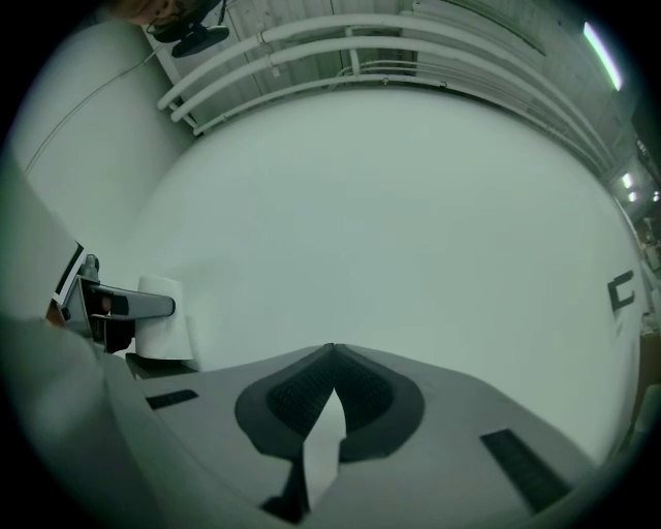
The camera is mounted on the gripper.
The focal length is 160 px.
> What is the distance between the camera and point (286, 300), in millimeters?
194 mm.
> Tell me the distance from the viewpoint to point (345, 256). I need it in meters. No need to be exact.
0.21 m.
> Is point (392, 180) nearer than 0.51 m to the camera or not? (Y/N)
Y.
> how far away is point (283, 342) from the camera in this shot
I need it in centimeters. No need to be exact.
17 cm.
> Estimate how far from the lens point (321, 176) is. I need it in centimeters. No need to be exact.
28 cm.
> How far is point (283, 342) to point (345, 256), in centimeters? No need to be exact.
13 cm.
